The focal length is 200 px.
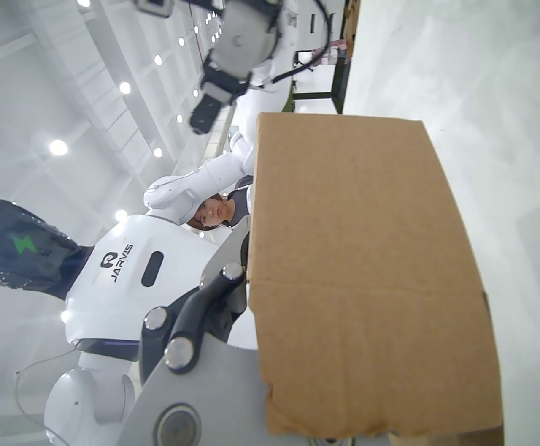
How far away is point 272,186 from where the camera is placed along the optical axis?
0.251 feet

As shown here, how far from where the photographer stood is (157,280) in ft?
1.210

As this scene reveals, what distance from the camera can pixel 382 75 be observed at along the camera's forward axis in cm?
35.1

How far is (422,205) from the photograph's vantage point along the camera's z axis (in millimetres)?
73

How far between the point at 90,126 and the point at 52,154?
36.77 inches

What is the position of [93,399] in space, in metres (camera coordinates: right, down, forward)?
(-0.279, 0.313, 0.289)

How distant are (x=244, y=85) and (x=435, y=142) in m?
0.242

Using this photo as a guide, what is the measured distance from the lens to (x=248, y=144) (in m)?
0.479

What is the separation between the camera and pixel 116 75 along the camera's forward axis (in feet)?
13.537

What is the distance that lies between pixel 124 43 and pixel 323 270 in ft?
19.885

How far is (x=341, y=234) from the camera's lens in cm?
6.7

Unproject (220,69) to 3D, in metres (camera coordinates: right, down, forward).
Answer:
(-0.041, -0.134, 0.188)

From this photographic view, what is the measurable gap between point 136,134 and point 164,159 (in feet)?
3.014

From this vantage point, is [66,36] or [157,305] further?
[66,36]

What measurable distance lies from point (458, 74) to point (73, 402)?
68.4cm

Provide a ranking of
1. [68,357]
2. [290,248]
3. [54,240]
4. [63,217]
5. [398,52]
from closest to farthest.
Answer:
[290,248]
[398,52]
[54,240]
[68,357]
[63,217]

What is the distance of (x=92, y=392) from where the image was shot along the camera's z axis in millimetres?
296

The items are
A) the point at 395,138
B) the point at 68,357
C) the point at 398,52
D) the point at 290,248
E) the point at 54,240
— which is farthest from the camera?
the point at 68,357

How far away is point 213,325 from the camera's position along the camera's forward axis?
6.8 cm

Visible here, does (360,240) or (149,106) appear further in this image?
(149,106)

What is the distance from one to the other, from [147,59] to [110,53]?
867 millimetres

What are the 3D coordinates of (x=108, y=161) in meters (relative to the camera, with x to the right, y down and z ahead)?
(-3.303, -1.043, 4.171)

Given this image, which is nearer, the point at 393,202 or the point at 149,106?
the point at 393,202
